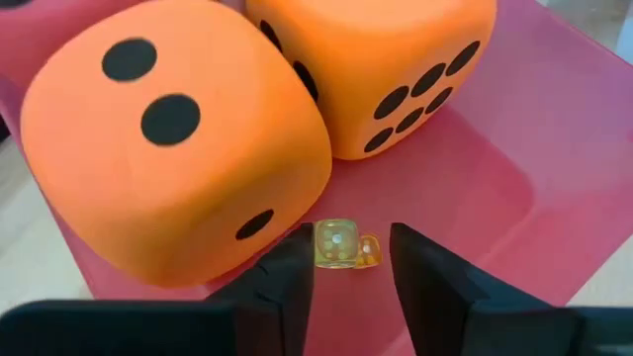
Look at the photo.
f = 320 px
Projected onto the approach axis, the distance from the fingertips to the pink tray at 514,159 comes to 7.6 centimetres.
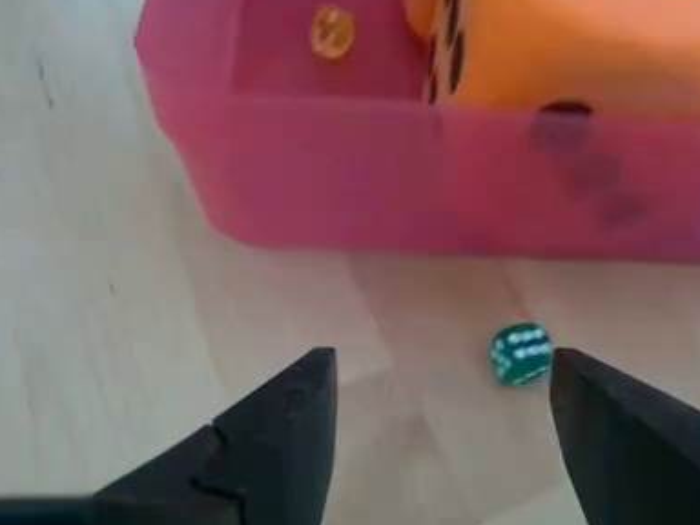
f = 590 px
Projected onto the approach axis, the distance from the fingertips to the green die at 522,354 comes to 5.1 centimetres.
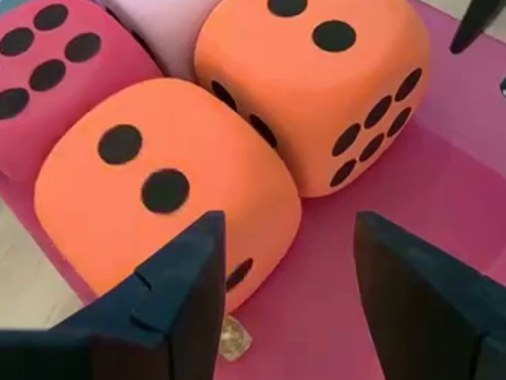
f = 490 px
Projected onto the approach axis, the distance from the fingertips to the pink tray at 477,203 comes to 12.2 centimetres.
